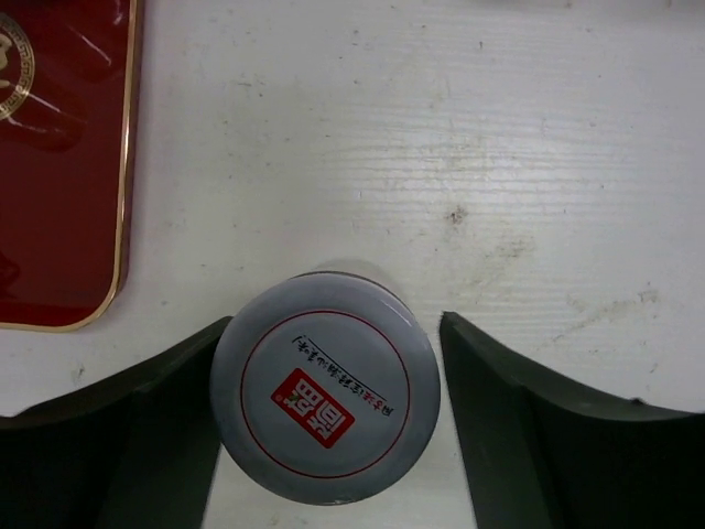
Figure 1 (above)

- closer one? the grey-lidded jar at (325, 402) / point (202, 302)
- The grey-lidded jar at (325, 402).
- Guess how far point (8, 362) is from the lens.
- 21.1 cm.
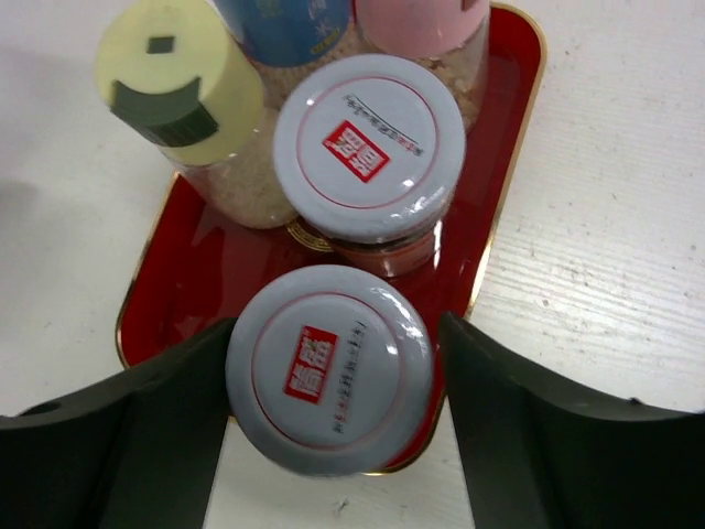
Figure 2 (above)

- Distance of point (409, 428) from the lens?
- 12.2 cm.
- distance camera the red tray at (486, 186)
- 22.3 cm.
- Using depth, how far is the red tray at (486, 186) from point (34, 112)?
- 28.5 cm.
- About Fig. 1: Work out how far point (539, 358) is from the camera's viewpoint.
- 20.6 cm.
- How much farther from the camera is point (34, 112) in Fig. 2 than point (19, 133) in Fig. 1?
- 6.9 cm.
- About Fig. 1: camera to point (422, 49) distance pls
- 20.1 cm.
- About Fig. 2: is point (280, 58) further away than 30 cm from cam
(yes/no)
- No.
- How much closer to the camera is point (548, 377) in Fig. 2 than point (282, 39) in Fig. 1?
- 11.4 cm.
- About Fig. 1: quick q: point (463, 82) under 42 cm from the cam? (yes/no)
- Yes.
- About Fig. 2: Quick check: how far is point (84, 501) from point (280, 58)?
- 18.7 cm.
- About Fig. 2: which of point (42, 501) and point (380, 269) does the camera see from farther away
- Point (380, 269).
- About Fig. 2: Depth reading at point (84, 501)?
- 6.6 cm.
